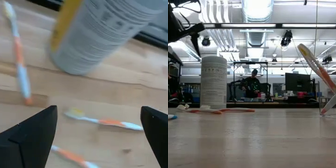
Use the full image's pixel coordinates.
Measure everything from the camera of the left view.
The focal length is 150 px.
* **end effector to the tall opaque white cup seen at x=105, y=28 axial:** 10 centimeters
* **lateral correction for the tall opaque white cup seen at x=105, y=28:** right
